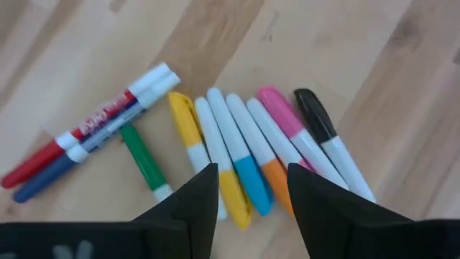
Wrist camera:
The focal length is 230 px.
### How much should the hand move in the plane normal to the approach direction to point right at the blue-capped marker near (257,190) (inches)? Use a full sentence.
Aligning the claw with the blue-capped marker near (257,190) in gripper coordinates takes 0.2 inches right and 1.2 inches down.

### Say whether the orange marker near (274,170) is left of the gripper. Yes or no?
no

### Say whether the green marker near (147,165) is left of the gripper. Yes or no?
yes

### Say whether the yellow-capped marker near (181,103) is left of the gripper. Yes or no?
yes

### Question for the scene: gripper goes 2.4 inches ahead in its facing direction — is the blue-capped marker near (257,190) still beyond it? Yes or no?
no

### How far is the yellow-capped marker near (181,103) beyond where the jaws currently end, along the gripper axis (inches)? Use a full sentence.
For the fingertips to be even with the yellow-capped marker near (181,103), the arm must advance 2.2 inches.

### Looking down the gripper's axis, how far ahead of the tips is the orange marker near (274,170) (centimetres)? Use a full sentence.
To be level with the orange marker near (274,170), the gripper must still advance 3.2 centimetres.

